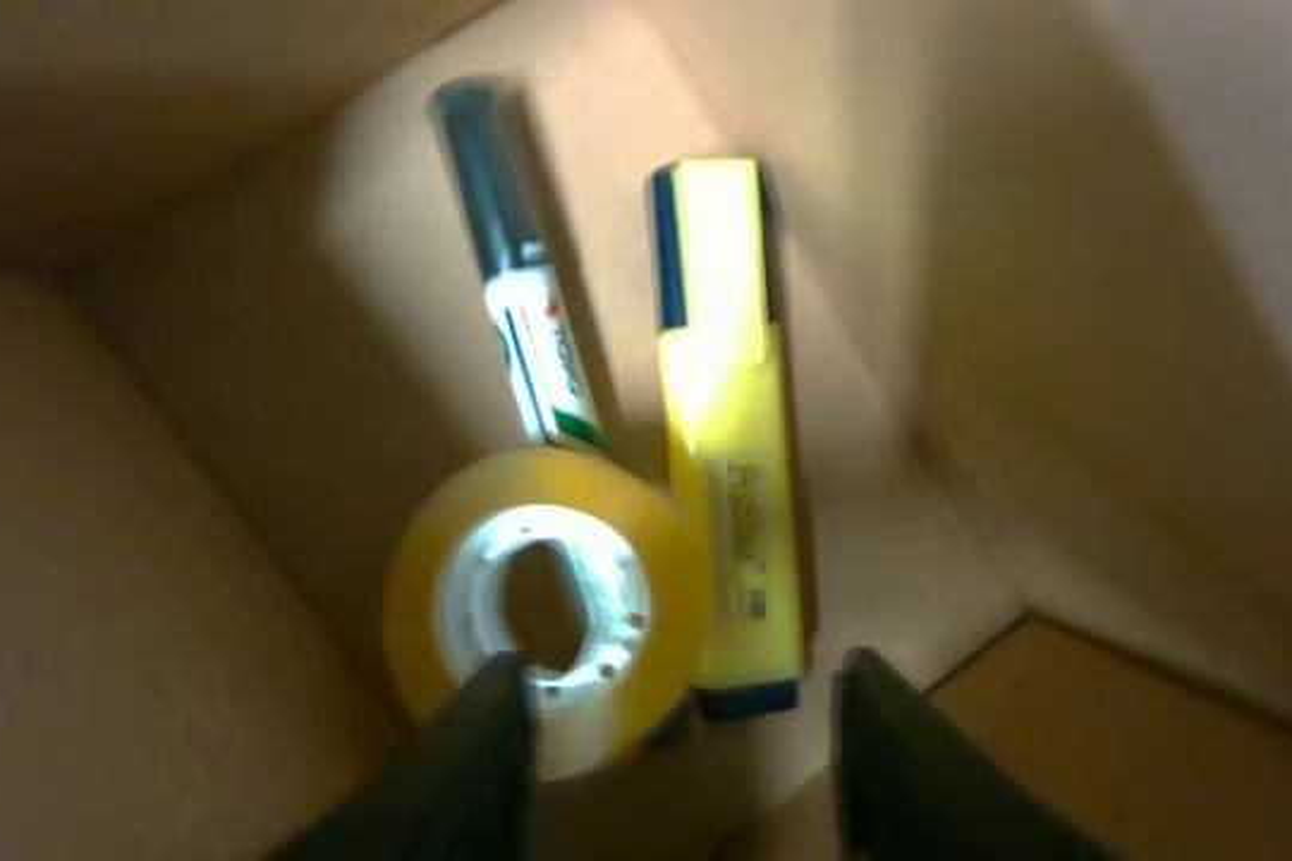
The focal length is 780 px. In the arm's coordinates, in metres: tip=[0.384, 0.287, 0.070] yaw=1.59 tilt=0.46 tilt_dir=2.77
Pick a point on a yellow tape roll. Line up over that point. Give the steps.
Yellow tape roll: at (541, 493)
Spot straight below the gripper: (638, 625)
Gap right in the picture ≈ -0.017 m
Gap up in the picture ≈ 0.023 m
Picture right, in the arm's axes = (cos(yaw), sin(yaw)) = (cos(1.59), sin(1.59)) = (-0.019, 1.000)
Picture up, in the arm's axes = (-sin(yaw), cos(yaw)) = (-1.000, -0.019)
Move = gap right * picture right + gap up * picture up = -0.017 * (-0.019, 1.000) + 0.023 * (-1.000, -0.019) = (-0.023, -0.017) m
Target = tip + move = (0.384, 0.287) + (-0.023, -0.017) = (0.361, 0.270) m
Distance to move = sqrt((-0.023)^2 + (-0.017)^2) = 0.029 m
Already lined up (within 0.02 m)? 0.029 >= 0.02, so no
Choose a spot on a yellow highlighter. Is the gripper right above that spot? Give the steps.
Yellow highlighter: at (718, 347)
Spot straight below the gripper: (638, 625)
Gap right in the picture ≈ 0.019 m
Gap up in the picture ≈ 0.051 m
Picture right, in the arm's axes = (cos(yaw), sin(yaw)) = (cos(1.59), sin(1.59)) = (-0.019, 1.000)
Picture up, in the arm's axes = (-sin(yaw), cos(yaw)) = (-1.000, -0.019)
Move = gap right * picture right + gap up * picture up = 0.019 * (-0.019, 1.000) + 0.051 * (-1.000, -0.019) = (-0.051, 0.018) m
Target = tip + move = (0.384, 0.287) + (-0.051, 0.018) = (0.333, 0.305) m
Distance to move = sqrt((-0.051)^2 + 0.018^2) = 0.054 m
Lined up (within 0.02 m)? 0.054 >= 0.02, so no
